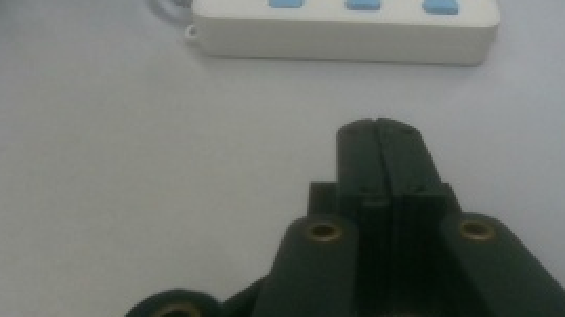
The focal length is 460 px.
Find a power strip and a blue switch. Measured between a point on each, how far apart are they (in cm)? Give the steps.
Power strip: at (288, 5), depth ≈ 24.7 cm
Blue switch: at (360, 1), depth ≈ 24.6 cm
Offset in the image plane ≈ 3.9 cm
Depth offset = 24.7 − 24.6 = 0.1 cm
Distance = √(offset in the image plane² + depth offset²) = √(3.9² + 0.1²) = 3.9 cm
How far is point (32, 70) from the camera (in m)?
0.249
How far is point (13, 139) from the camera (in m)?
0.219
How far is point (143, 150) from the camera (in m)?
0.217
